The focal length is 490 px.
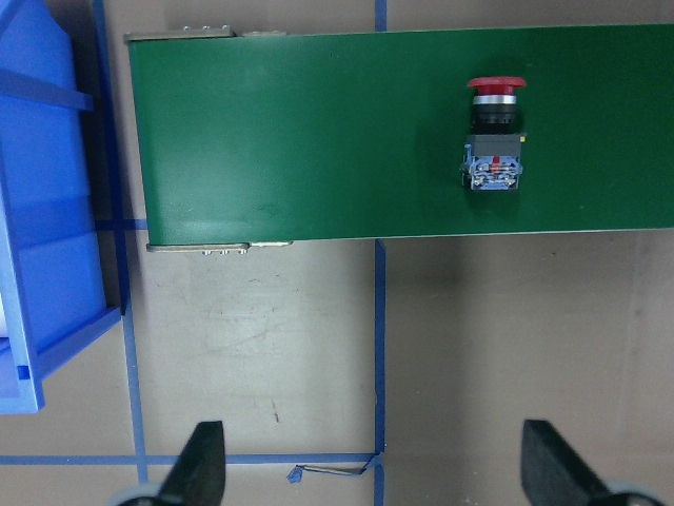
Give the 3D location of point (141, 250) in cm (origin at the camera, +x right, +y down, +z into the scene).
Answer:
(-18.3, -0.4, 45.1)

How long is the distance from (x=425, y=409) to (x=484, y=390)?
60 millimetres

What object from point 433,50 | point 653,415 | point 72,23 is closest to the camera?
point 433,50

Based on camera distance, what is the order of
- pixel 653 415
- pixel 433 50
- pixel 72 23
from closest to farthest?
pixel 433 50
pixel 72 23
pixel 653 415

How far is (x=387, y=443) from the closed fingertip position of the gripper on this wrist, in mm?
353

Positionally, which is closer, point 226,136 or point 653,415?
point 226,136

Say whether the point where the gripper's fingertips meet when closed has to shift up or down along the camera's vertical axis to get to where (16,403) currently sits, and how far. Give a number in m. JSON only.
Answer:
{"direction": "down", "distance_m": 0.043}

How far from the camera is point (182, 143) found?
366 millimetres

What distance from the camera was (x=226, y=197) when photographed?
37.4 cm

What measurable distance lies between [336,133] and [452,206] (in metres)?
0.104

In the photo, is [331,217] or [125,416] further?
[125,416]

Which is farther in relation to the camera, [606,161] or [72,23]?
[72,23]

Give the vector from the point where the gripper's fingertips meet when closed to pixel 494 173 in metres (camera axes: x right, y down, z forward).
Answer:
(0.098, -0.116, 0.189)

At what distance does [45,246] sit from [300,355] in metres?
0.234

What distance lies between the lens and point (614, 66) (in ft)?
1.171

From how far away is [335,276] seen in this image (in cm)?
45.5

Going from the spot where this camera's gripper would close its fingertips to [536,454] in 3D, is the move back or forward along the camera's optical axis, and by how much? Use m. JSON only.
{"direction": "back", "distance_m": 0.026}

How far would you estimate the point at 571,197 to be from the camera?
37.2 centimetres

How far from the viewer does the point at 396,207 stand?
14.74 inches

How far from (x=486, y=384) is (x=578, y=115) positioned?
0.258 meters

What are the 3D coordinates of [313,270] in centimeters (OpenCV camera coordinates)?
(-2.5, 1.4, 45.4)

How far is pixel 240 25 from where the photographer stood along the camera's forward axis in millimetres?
415

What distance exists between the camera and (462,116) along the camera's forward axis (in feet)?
1.192

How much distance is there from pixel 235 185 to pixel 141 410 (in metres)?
0.260

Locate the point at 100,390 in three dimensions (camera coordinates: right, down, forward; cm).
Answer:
(-23.4, 13.2, 47.6)

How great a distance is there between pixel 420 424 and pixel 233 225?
0.890 feet

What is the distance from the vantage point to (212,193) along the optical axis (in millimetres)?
373
